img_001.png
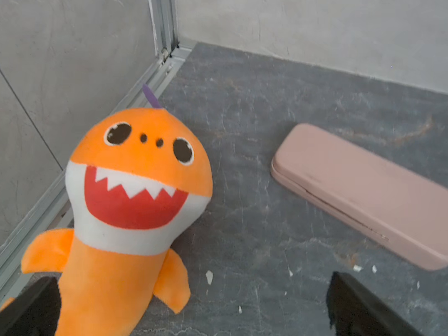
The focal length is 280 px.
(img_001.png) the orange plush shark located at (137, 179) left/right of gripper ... left
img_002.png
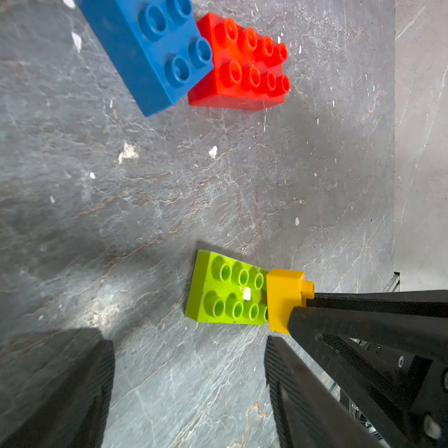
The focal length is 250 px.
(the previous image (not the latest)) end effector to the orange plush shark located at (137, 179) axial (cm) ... 10.4
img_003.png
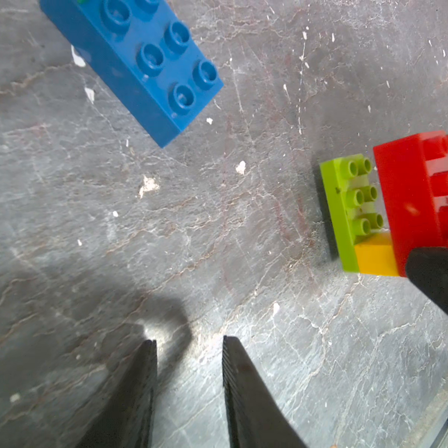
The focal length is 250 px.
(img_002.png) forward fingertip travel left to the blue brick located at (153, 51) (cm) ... 4.0
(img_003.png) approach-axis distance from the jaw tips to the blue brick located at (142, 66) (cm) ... 3.6
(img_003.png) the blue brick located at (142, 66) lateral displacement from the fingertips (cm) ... left 1.6
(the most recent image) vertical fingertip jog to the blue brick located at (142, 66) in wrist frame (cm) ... up 9.2
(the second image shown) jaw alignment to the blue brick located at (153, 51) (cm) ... left 1.2 / up 9.6
